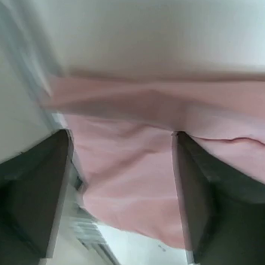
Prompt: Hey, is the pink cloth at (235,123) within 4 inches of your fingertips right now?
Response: yep

